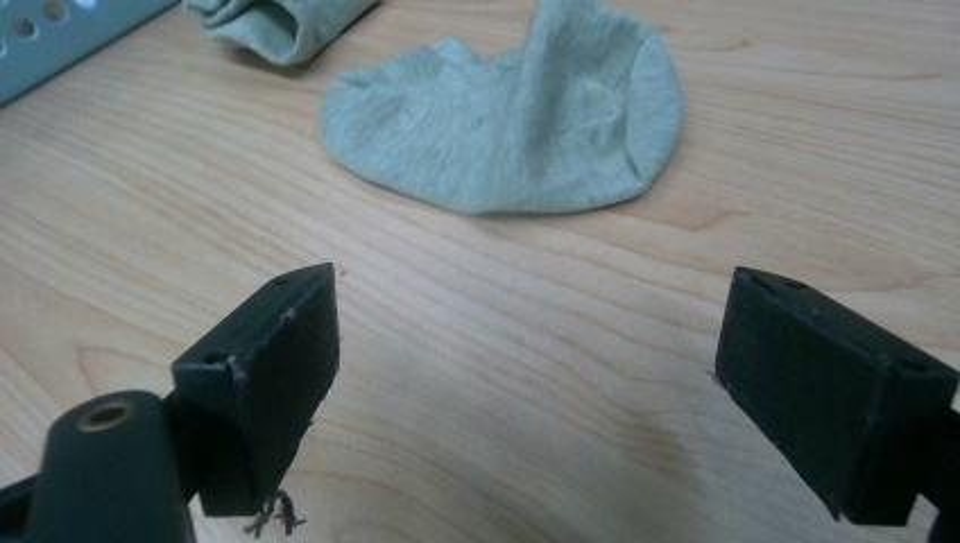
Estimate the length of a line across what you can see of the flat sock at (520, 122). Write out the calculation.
Actual span ≈ 11.3 cm
Edges: (367, 179), (671, 68)
Apparent span = √((671 − 367)² + (179 − 68)²) = 324 px
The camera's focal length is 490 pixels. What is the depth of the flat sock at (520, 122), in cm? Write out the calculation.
Depth = focal length × actual span / apparent span = 490 × 11.3 / 324 = 17.1 cm
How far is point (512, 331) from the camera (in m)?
0.14
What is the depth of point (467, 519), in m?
0.11
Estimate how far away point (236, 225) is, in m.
0.17
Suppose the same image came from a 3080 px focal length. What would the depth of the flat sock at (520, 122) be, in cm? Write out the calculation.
Depth = focal length × actual span / apparent span = 3080 × 11.3 / 324 = 107.4 cm
